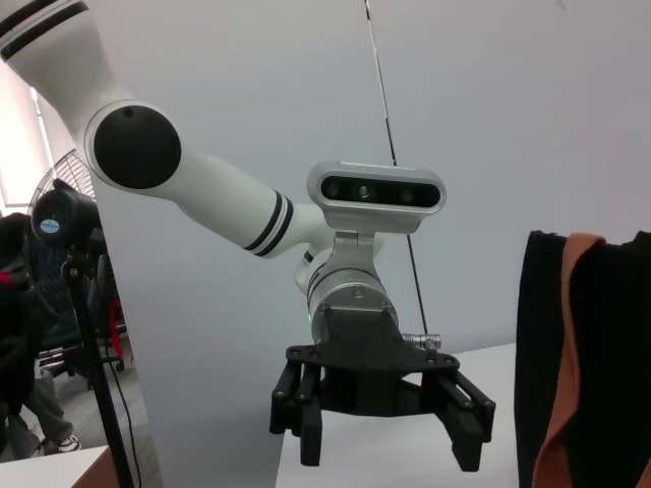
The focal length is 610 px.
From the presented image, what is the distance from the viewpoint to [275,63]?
0.763 meters

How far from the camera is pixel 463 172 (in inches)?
30.97

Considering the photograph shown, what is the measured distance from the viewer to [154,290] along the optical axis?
2.635 ft

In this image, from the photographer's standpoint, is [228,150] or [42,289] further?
[42,289]

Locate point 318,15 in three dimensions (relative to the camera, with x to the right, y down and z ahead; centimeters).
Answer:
(-1.7, -28.1, 75.6)

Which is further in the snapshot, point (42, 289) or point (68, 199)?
point (42, 289)

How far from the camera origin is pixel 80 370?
2.798 metres

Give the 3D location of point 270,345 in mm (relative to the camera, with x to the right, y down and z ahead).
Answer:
(-83, 132, 815)

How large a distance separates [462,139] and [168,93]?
37.1 cm

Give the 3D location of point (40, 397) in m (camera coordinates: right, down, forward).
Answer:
(-1.086, 0.564, 2.312)

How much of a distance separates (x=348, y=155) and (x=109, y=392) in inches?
36.86

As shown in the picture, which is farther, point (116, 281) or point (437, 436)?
point (116, 281)

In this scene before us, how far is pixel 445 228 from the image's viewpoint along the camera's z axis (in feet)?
2.610

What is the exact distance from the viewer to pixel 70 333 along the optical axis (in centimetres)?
266.8

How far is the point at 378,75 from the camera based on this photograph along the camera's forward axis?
2.514 ft

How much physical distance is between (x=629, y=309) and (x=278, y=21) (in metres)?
0.587

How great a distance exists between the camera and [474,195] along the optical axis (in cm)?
79.1

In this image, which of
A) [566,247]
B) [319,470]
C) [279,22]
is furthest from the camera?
[279,22]

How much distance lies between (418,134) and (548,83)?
0.567 ft

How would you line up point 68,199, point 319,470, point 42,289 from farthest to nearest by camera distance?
1. point 42,289
2. point 68,199
3. point 319,470

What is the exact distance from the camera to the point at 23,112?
3.460 m

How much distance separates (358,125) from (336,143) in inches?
1.42

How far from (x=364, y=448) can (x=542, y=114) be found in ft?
1.528
